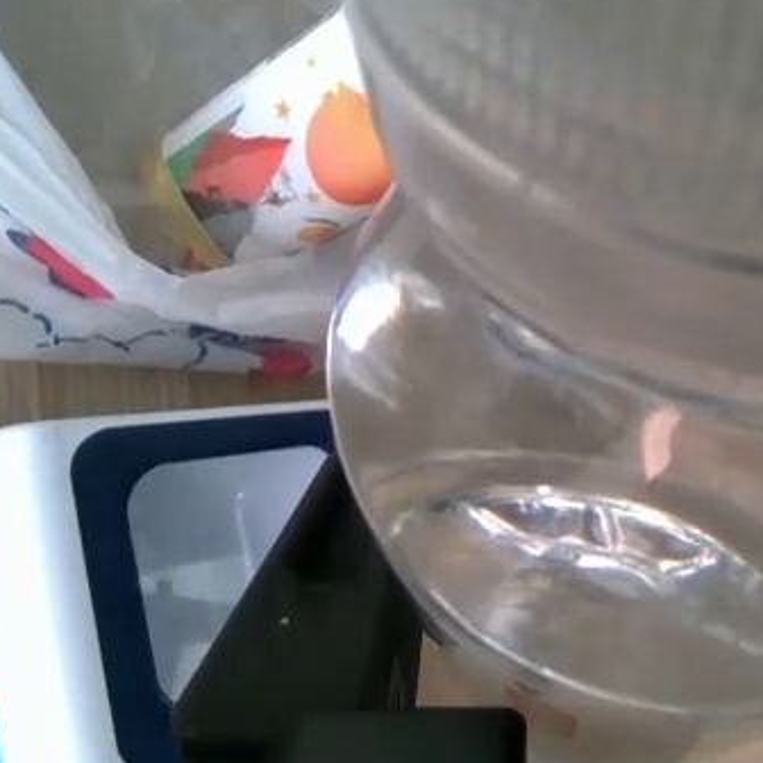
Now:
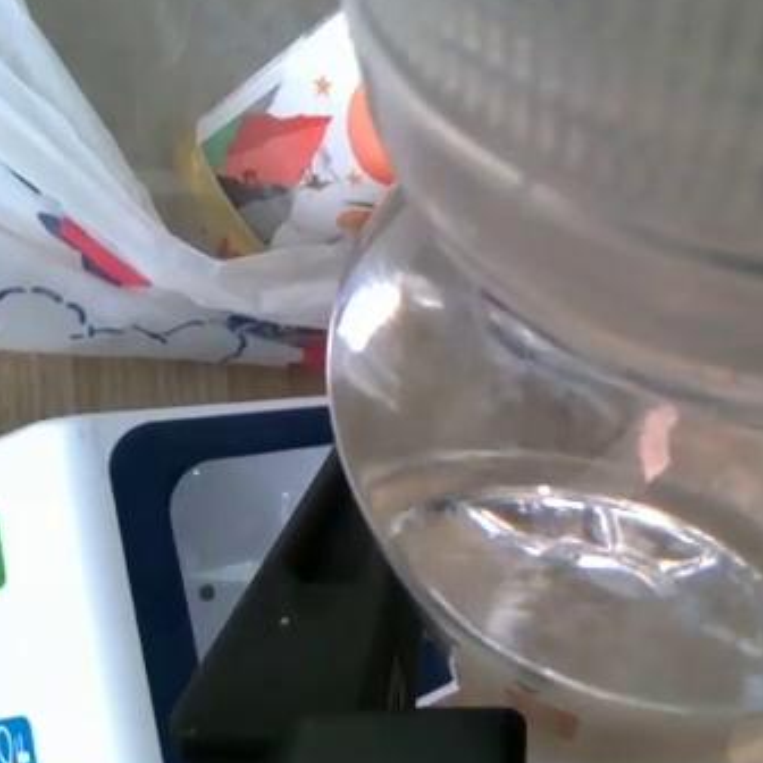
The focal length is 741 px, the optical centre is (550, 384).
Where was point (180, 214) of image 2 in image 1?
[144, 227]
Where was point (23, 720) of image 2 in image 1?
out of view
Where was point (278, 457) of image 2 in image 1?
[235, 460]
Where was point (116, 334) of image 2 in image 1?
[81, 343]
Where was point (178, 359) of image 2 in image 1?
[140, 367]
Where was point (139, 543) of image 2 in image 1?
[98, 541]
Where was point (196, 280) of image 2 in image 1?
[157, 294]
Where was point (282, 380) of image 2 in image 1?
[243, 387]
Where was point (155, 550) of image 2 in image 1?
[113, 547]
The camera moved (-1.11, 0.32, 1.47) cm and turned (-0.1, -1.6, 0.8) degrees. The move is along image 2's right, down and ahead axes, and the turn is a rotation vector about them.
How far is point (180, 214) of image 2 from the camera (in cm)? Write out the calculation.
In image 1: (144, 227)
Lens distortion: small
Without the rotation = (144, 227) rotated by (0.1, 1.6, -0.8) degrees = (168, 233)
Parallax in y = 233 - 214 = 19 px
Pixels from centre = 233 - 384 = -151 px
Depth = (focal length * move down - pixels from centre * move ahead) / parallax = (741 * 0.32 - (-151) * 1.47) / 19 = (237.12 - (-221.97)) / 19 = 459.09 / 19 = 24.2 cm
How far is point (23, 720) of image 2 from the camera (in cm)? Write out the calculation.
In image 1: out of view, so can't triangulate
Depth ~ 14.7 cm
